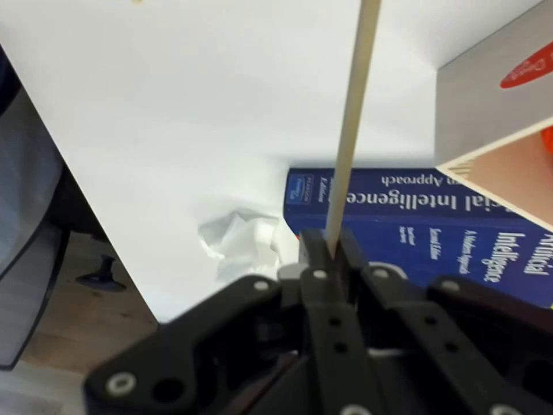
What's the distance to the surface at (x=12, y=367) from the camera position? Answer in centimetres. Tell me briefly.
Estimated at 153.9 cm.

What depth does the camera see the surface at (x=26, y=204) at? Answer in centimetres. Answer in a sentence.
It's roughly 76.3 cm from the lens.

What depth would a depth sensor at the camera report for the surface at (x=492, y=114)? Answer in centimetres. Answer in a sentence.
I'd estimate 19.7 cm.

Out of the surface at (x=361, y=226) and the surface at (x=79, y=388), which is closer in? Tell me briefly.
The surface at (x=361, y=226).

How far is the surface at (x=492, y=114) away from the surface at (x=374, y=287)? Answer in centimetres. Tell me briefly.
Best guess: 11.9 cm.

